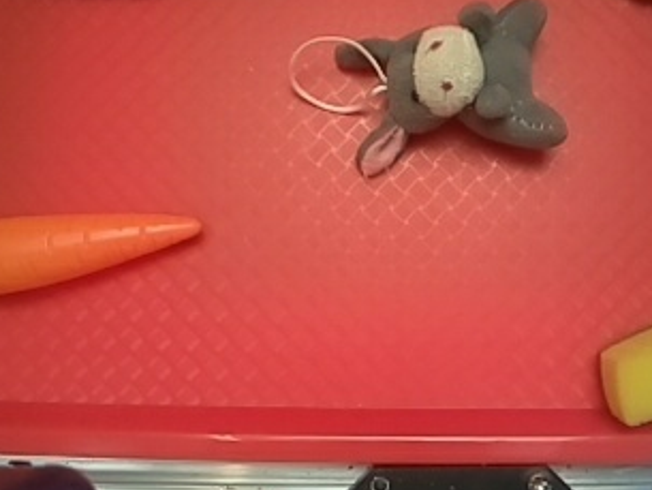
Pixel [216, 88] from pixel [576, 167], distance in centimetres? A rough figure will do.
16 cm.
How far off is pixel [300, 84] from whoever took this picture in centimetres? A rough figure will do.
31 cm.
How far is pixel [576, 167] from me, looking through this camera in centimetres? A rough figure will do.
30 cm.
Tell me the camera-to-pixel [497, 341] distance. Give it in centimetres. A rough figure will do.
29 cm.
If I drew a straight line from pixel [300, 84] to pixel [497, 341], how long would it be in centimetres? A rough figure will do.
14 cm.
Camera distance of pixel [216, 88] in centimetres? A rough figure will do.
31 cm.
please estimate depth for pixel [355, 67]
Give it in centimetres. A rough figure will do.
30 cm.
